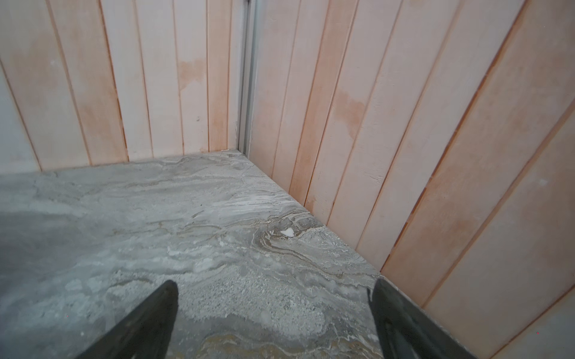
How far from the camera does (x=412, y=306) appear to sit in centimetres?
7.4

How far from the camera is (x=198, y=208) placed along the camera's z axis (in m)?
0.327

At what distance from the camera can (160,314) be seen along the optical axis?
0.077m

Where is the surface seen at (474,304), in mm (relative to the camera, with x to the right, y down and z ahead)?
(244, 147, 245)

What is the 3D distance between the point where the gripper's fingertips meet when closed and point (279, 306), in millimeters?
145

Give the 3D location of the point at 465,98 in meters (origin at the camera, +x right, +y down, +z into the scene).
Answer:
(0.219, -0.083, 0.231)

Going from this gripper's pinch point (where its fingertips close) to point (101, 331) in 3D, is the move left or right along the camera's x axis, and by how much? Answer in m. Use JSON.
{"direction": "left", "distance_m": 0.148}

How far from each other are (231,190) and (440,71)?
350 millimetres

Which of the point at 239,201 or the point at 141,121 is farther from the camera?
the point at 141,121

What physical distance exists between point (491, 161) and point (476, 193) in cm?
3.7

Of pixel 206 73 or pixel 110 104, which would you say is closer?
pixel 110 104

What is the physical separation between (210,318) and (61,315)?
5.14 inches

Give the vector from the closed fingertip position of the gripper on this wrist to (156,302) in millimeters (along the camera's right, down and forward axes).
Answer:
(-43, -6, -19)

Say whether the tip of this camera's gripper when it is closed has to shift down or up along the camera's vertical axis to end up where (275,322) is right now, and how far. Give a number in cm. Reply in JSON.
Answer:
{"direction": "down", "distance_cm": 8.7}

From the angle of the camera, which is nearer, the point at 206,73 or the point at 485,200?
the point at 485,200

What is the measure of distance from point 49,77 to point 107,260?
0.334m

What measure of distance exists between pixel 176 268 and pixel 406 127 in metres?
0.343

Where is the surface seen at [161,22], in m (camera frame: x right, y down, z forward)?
(-0.223, -0.283, 0.397)

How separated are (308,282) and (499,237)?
21.8cm

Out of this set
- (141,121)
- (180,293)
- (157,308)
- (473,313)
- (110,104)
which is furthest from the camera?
(141,121)

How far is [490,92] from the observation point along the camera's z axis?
0.708ft

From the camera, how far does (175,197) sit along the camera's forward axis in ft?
1.123

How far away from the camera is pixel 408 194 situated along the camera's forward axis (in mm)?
286

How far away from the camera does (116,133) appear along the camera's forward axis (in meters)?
0.423

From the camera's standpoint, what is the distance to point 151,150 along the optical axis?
0.473m

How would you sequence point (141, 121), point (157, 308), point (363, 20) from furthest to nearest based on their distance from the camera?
point (141, 121) > point (363, 20) > point (157, 308)

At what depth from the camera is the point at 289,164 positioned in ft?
1.543
